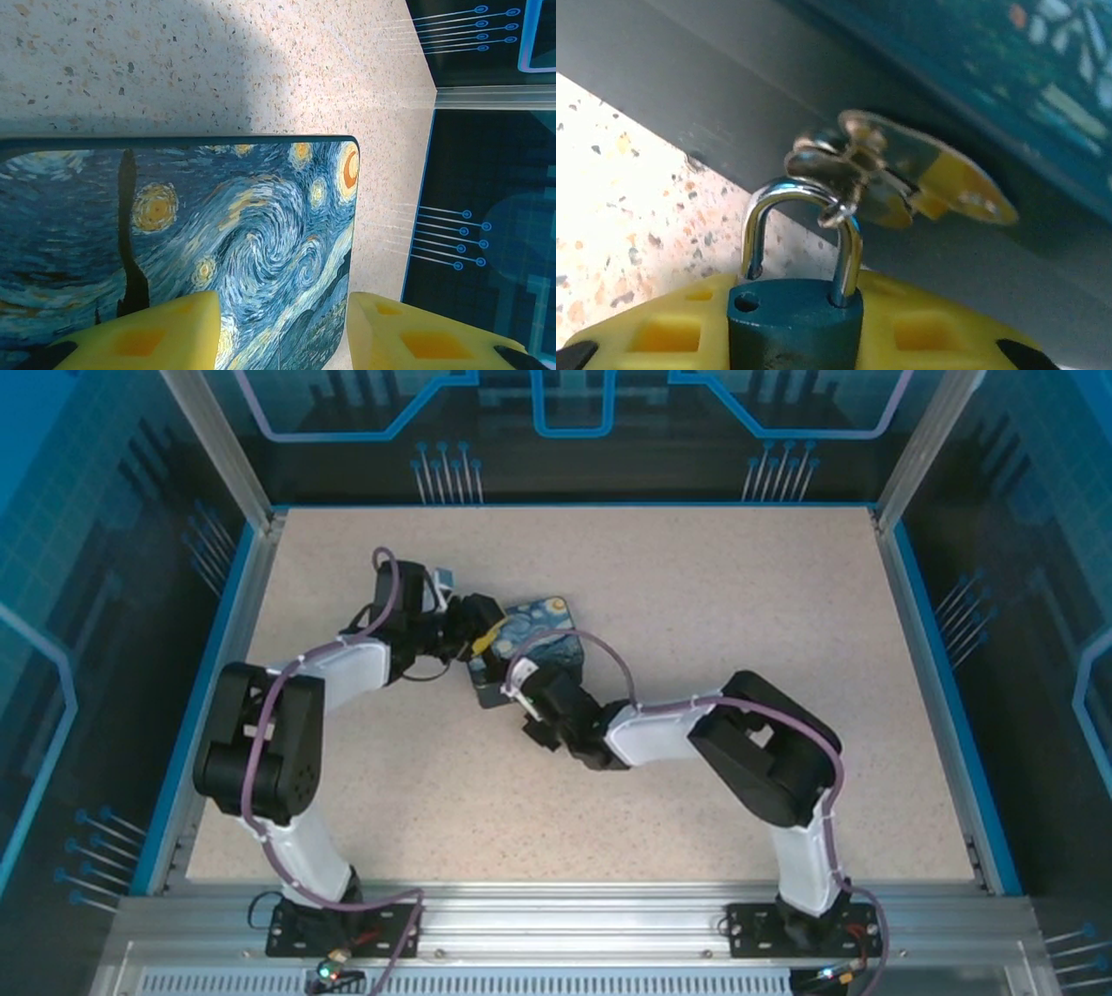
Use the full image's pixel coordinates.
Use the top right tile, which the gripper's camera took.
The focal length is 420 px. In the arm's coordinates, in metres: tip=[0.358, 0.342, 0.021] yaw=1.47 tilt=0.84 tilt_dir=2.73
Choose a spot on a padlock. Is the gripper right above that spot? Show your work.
Padlock: at (795, 335)
Going straight down, the gripper lands at: (794, 296)
Offset right in the picture ≈ -0.008 m
Offset up in the picture ≈ -0.005 m
Picture right, in the arm's axes = (cos(yaw), sin(yaw)) = (cos(1.47), sin(1.47)) = (0.101, 0.995)
Picture up, in the arm's axes = (-sin(yaw), cos(yaw)) = (-0.995, 0.101)
Move = offset right · picture right + offset up · picture up = -0.008 · (0.101, 0.995) + (-0.005) · (-0.995, 0.101) = (0.004, -0.008) m
Target = tip + move = (0.358, 0.342) + (0.004, -0.008) = (0.362, 0.334) m
Distance to move = √(0.004² + (-0.008)²) = 0.009 m
Lined up (within 0.02 m)? 0.009 < 0.02, so yes
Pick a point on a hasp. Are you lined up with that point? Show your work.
Hasp: at (925, 174)
Going straight down, the gripper lands at: (794, 296)
Offset right in the picture ≈ -0.002 m
Offset up in the picture ≈ 0.015 m
Picture right, in the arm's axes = (cos(yaw), sin(yaw)) = (cos(1.47), sin(1.47)) = (0.101, 0.995)
Picture up, in the arm's axes = (-sin(yaw), cos(yaw)) = (-0.995, 0.101)
Move = offset right · picture right + offset up · picture up = -0.002 · (0.101, 0.995) + 0.015 · (-0.995, 0.101) = (-0.015, 0.000) m
Target = tip + move = (0.358, 0.342) + (-0.015, 0.000) = (0.343, 0.342) m
Distance to move = √((-0.015)² + 0.000²) = 0.015 m
Lined up (within 0.02 m)? 0.015 < 0.02, so yes
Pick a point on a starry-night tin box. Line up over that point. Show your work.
Starry-night tin box: at (711, 64)
Going straight down, the gripper lands at: (794, 296)
Offset right in the picture ≈ -0.025 m
Offset up in the picture ≈ 0.032 m
Picture right, in the arm's axes = (cos(yaw), sin(yaw)) = (cos(1.47), sin(1.47)) = (0.101, 0.995)
Picture up, in the arm's axes = (-sin(yaw), cos(yaw)) = (-0.995, 0.101)
Move = offset right · picture right + offset up · picture up = -0.025 · (0.101, 0.995) + 0.032 · (-0.995, 0.101) = (-0.034, -0.022) m
Target = tip + move = (0.358, 0.342) + (-0.034, -0.022) = (0.324, 0.320) m
Distance to move = √((-0.034)² + (-0.022)²) = 0.040 m
Lined up before the move (within 0.02 m)? 0.040 ≥ 0.02, so no
